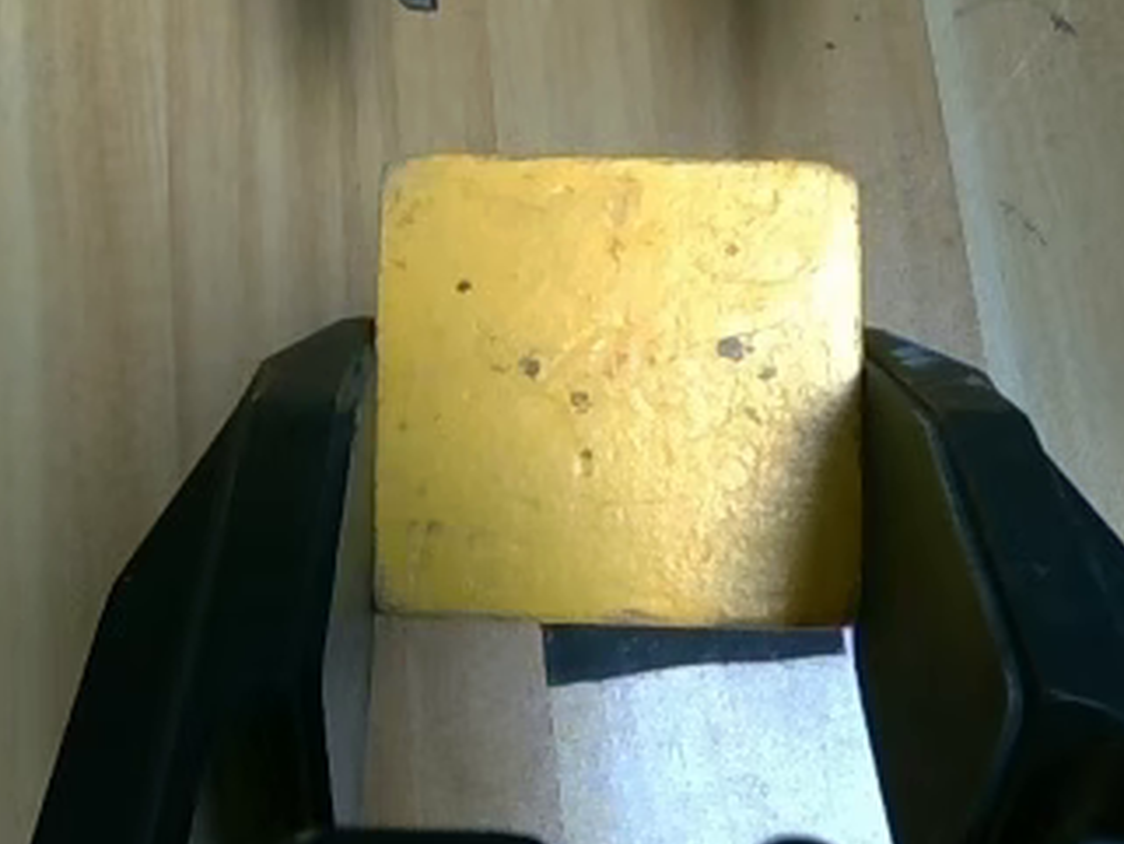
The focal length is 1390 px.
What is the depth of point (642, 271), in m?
0.116
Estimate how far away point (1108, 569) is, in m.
0.086
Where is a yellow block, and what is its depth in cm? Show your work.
Pixel: (614, 337)
Opposite edges: (615, 620), (623, 161)
Span in pixels = √((623 - 615)² + (620 - 161)²) = 459 px
True span ≈ 3.8 cm
Depth = focal length × true span / span in pixels = 1390 × 3.8 / 459 = 11.5 cm
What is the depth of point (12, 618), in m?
0.212
